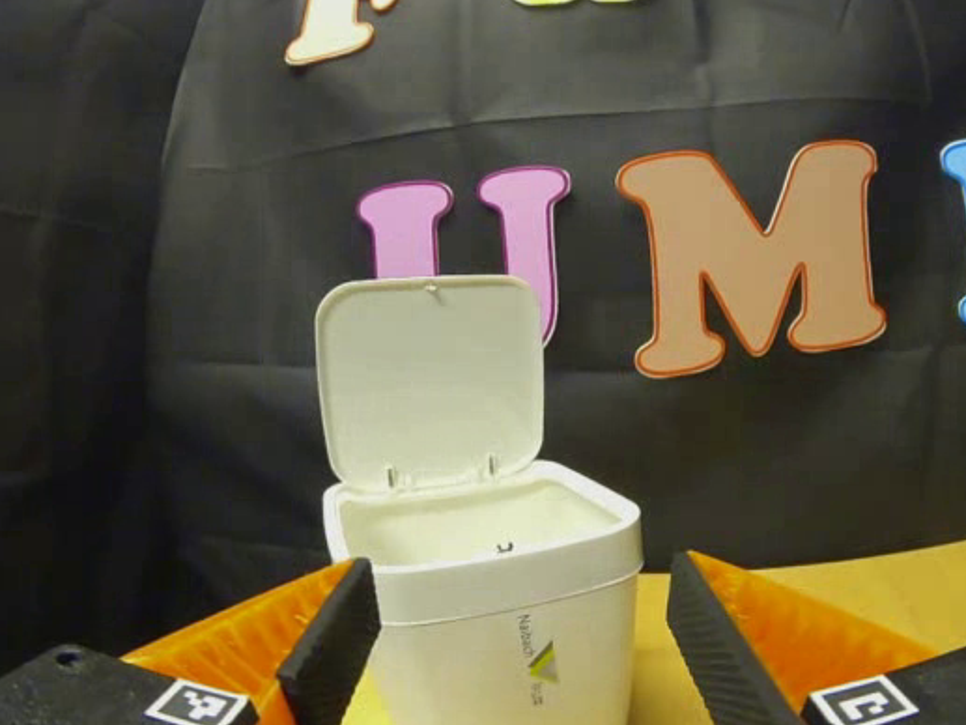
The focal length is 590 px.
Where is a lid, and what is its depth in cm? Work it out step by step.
Pixel: (426, 339)
Endpoints: (319, 387), (543, 377)
Size in pixels = sqrt((543 - 319)**2 + (387 - 377)**2) = 224 px
Actual size ~ 18.9 cm
Distance = focal length * actual size / size in pixels = 590 * 18.9 / 224 = 49.8 cm
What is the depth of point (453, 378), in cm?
47.9
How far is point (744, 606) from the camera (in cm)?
10.6
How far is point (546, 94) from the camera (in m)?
0.751
